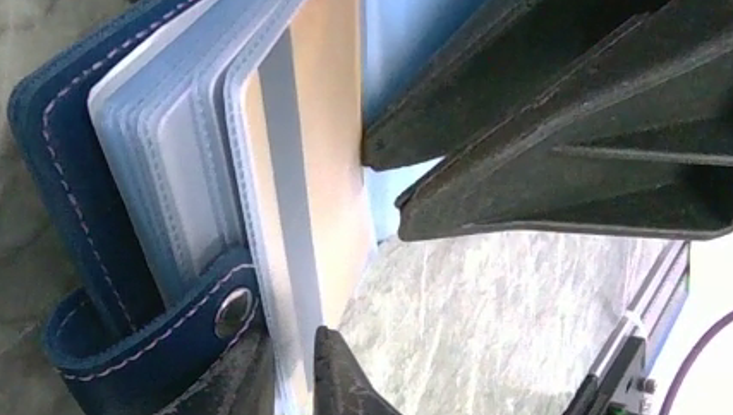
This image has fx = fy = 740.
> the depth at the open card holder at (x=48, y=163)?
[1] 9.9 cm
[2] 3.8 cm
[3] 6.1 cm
[1] 9.9 cm
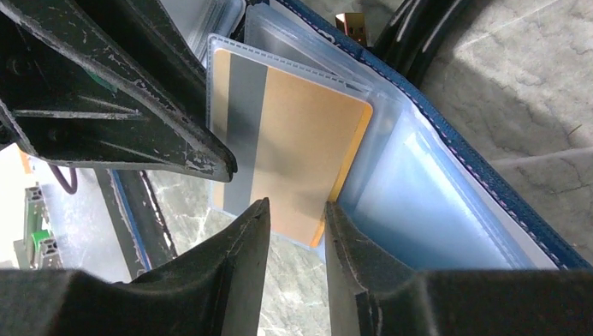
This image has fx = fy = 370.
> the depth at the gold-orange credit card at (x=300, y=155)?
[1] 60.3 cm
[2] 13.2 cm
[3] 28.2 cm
[2] 13.2 cm
